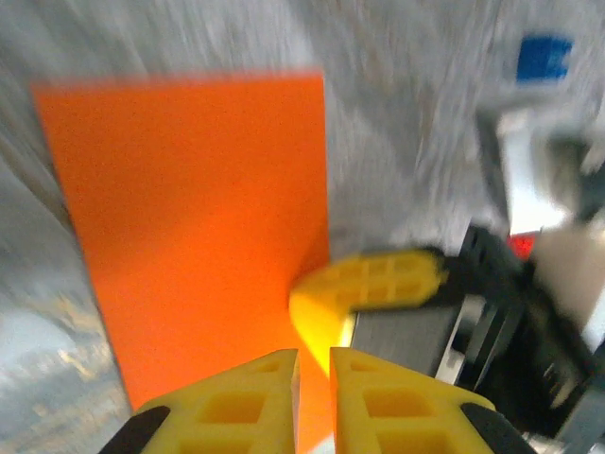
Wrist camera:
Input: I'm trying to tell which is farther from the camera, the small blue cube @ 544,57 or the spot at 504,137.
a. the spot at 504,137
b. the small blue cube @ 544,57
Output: b
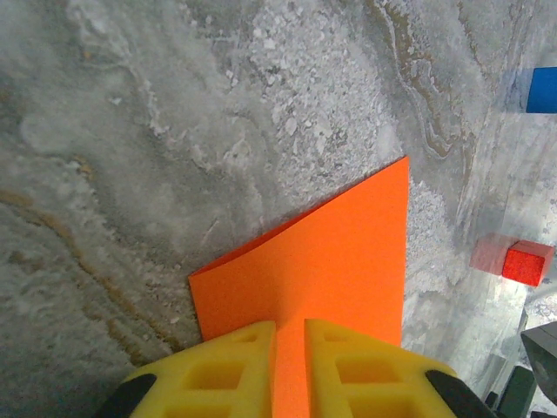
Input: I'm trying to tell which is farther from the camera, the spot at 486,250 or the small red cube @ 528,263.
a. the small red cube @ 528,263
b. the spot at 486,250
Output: a
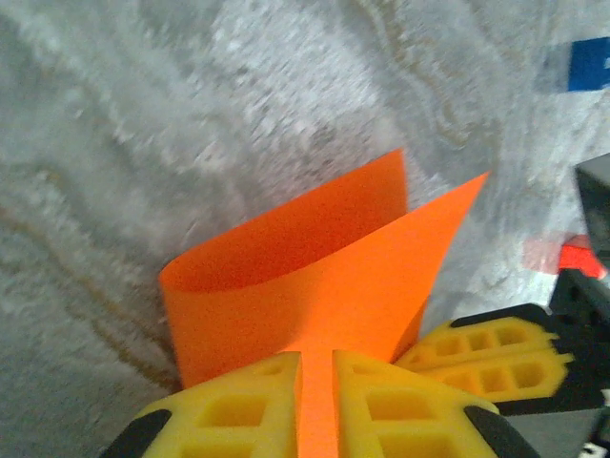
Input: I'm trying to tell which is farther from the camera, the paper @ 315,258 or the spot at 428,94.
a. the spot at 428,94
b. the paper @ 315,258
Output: a
